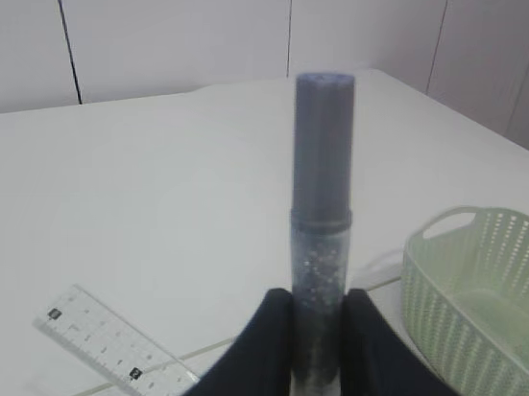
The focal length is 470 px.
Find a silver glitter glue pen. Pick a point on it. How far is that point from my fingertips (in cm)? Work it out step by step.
Where the fingertips would meet: pixel (317, 322), depth ≈ 12.0 cm
Silver glitter glue pen: pixel (324, 175), depth ≈ 9.7 cm
Forward = object depth - fingertip depth = 9.7 - 12.0 = -2.3 cm
Right of the fingertips ≈ 0.1 cm
Down from the fingertips ≈ -3.6 cm
Straight-line distance = sqrt(forward^2 + right^2 + down^2) = sqrt((-2.3)^2 + 0.1^2 + (-3.6)^2) = 4.3 cm
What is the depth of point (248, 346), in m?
0.089
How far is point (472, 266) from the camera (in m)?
0.486
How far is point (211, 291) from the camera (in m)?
0.469
